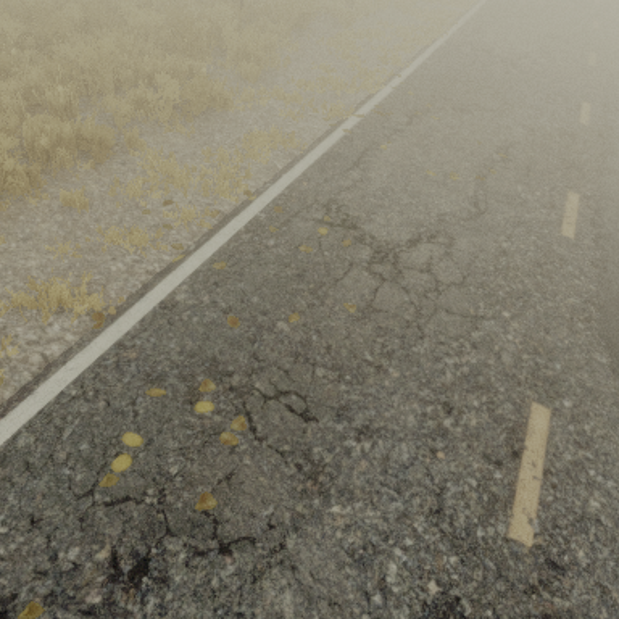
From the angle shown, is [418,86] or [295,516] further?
[418,86]

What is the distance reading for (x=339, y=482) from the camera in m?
3.75

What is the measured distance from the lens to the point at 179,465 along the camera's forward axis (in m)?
3.56

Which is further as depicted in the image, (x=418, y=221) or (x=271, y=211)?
(x=418, y=221)

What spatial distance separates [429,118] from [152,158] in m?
5.25

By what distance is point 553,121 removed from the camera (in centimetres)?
1103

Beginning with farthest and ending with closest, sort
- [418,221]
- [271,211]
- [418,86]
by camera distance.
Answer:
[418,86], [418,221], [271,211]

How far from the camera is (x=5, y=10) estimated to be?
9.20 metres

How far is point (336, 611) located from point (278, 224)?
170 inches

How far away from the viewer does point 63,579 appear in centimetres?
280

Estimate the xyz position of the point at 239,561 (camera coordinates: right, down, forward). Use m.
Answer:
(-0.46, 1.63, 3.13)

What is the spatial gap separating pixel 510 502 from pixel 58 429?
3466 millimetres

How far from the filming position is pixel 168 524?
3206 millimetres

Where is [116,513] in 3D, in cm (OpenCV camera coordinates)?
(-128, 135, 318)

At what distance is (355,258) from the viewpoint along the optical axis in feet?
19.8

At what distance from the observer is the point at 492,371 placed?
16.7 ft

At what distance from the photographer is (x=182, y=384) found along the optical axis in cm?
412

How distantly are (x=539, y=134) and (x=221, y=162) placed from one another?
20.3 feet

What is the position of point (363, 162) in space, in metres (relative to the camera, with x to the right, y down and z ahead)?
(0.74, -2.11, 7.98)

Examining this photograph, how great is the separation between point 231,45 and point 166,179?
5.57 m

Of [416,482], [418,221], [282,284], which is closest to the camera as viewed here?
[416,482]

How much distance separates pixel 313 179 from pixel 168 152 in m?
2.05
